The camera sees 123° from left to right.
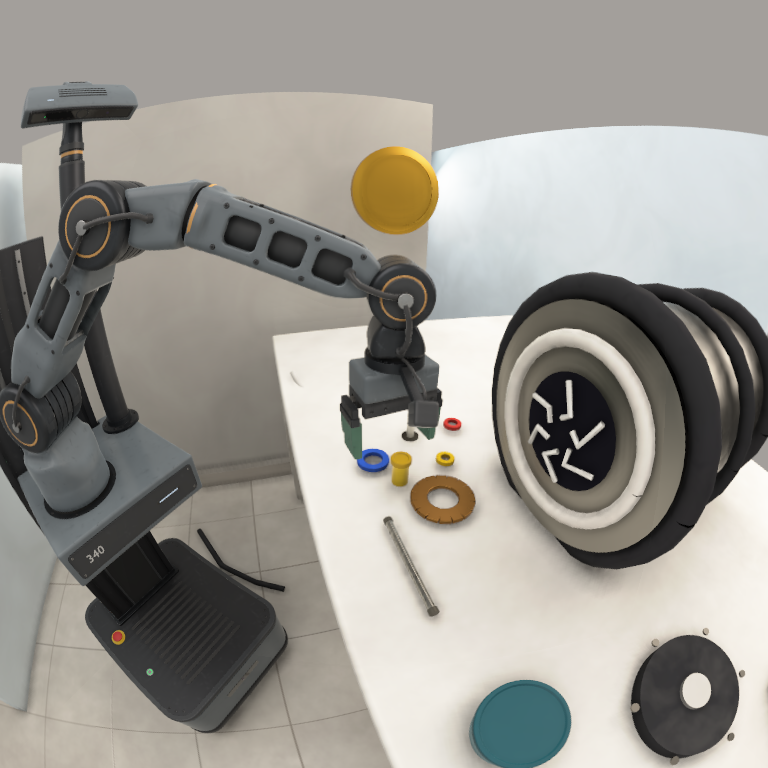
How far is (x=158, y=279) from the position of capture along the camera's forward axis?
1113 millimetres

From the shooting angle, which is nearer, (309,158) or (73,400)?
(73,400)

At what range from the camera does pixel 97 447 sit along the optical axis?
17.82 inches

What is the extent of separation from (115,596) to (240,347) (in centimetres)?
101.3

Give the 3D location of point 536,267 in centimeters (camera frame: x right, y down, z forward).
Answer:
(74.5, -56.9, 158.2)

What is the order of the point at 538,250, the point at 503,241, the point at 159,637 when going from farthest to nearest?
the point at 503,241 > the point at 538,250 > the point at 159,637

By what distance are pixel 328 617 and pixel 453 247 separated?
7.285 ft

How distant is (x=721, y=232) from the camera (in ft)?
2.257

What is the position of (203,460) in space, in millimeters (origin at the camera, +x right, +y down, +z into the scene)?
(-848, 360, 1515)

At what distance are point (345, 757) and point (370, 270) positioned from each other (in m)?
1.163

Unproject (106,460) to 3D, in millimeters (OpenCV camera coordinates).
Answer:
(-510, 141, 511)

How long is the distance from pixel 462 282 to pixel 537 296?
1874mm

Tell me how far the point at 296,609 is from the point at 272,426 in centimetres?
80.8

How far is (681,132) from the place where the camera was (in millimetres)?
687

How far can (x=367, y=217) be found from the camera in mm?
1120

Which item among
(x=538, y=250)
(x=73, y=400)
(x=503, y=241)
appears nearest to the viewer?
(x=73, y=400)

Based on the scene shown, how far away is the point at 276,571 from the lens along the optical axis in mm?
1177

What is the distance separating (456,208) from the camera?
2145 mm

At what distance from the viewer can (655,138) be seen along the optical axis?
792 millimetres

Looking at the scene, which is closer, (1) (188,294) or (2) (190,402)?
(1) (188,294)

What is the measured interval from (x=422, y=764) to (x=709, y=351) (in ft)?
1.980

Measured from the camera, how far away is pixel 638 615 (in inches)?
13.49

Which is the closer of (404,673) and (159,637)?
(404,673)
